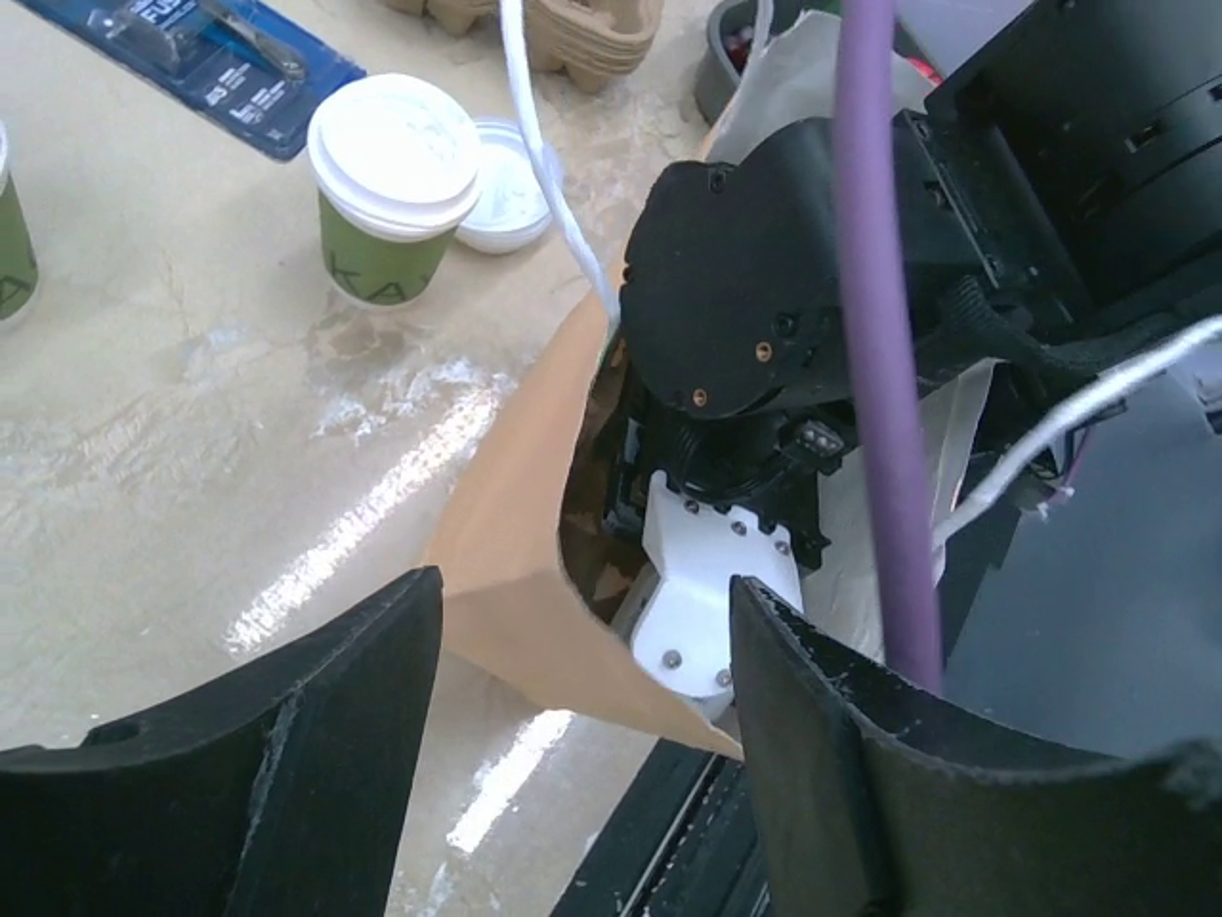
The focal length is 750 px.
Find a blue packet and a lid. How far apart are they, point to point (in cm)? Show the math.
Blue packet: at (231, 58), depth ≈ 47.8 cm
Lid: at (392, 142), depth ≈ 36.8 cm
Difference across the image ≈ 17.4 cm
Depth difference = 47.8 − 36.8 = 11.0 cm
Total distance = √(difference across the image² + depth difference²) = √(17.4² + 11.0²) = 20.6 cm
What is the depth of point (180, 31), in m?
0.445
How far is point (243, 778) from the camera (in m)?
0.069
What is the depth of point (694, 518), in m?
0.252
